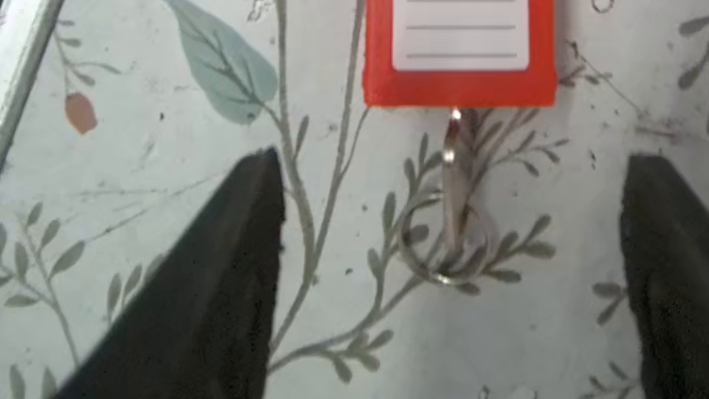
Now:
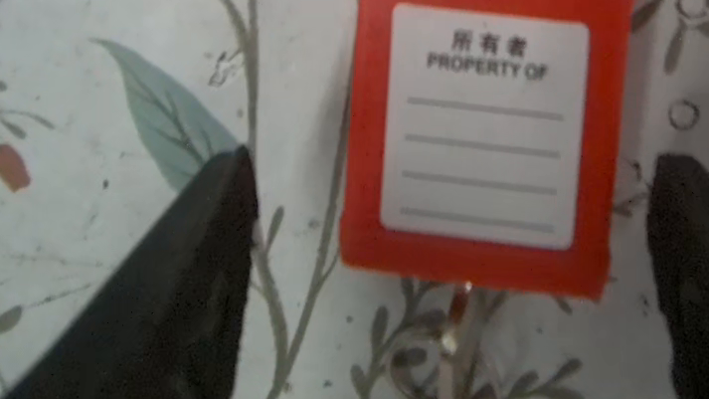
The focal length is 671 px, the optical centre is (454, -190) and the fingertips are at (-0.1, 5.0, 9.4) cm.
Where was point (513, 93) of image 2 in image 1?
out of view
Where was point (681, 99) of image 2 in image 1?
out of view
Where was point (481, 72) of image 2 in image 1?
out of view
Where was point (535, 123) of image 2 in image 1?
out of view
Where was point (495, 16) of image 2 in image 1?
out of view
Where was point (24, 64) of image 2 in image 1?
[96, 21]
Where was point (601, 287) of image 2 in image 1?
[554, 107]
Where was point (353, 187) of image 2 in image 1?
[371, 44]
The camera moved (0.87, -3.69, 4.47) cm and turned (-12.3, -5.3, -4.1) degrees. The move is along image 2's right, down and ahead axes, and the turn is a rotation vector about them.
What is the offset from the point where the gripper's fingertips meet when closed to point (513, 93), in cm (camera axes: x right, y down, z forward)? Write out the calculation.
In image 1: out of view, so can't triangulate
Depth by eye ~ 9.2 cm
Right of the camera ~ 0.8 cm
Down from the camera ~ 3.7 cm
From the fingertips = (right, down, depth) - fingertips = (0.8, 3.7, 9.2) - (-0.1, 5.0, 9.4) = (0.9, -1.3, -0.2) cm
Between the fingers? maybe
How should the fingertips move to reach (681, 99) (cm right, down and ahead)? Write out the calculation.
In image 1: out of view, so can't triangulate
Depth by eye ~ 11.2 cm
Right of the camera ~ 3.8 cm
Down from the camera ~ 4.5 cm
From the fingertips = (right, down, depth) - fingertips = (3.8, 4.5, 11.2) - (-0.1, 5.0, 9.4) = (3.9, -0.5, 1.8) cm
Between the fingers? no
